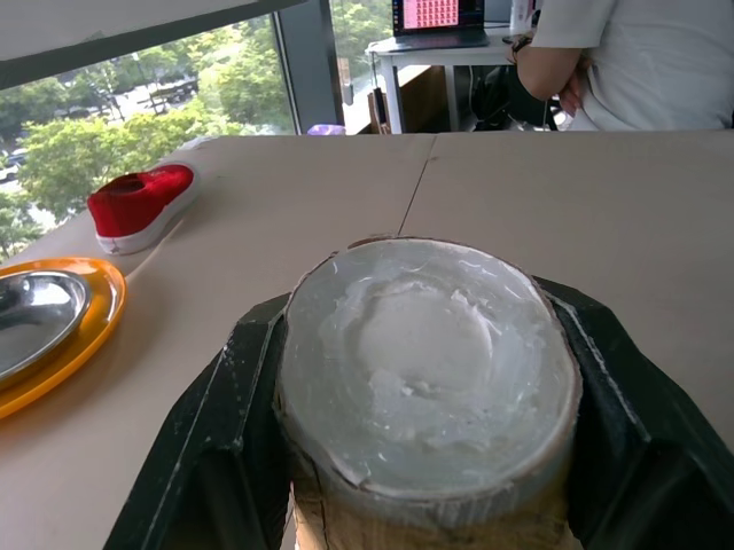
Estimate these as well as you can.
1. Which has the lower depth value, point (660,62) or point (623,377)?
point (623,377)
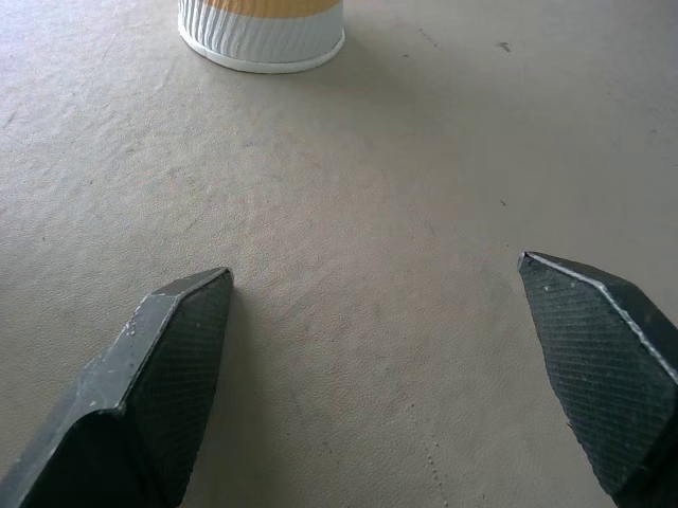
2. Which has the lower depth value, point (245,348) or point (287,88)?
point (245,348)
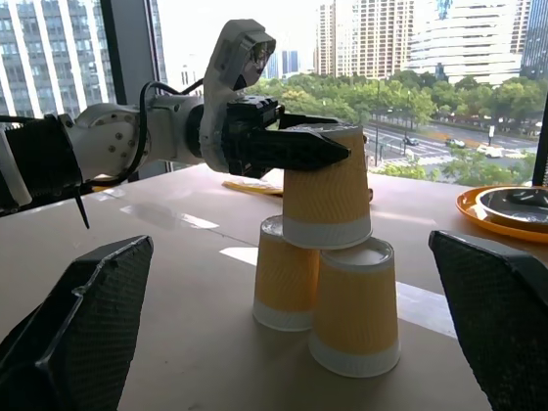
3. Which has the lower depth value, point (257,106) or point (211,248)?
point (257,106)
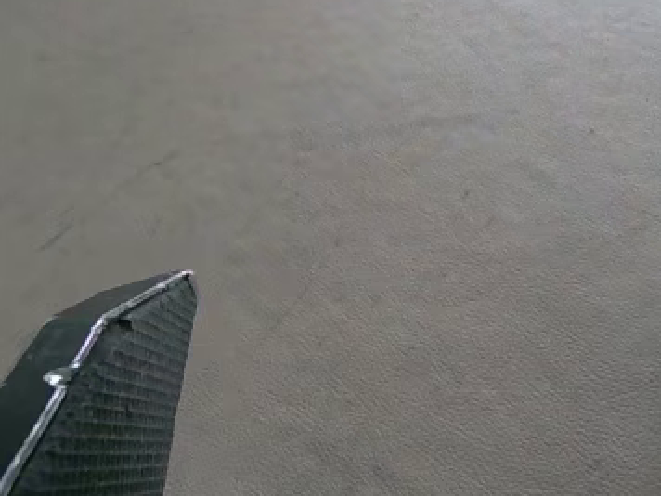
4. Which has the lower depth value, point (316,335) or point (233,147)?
point (316,335)
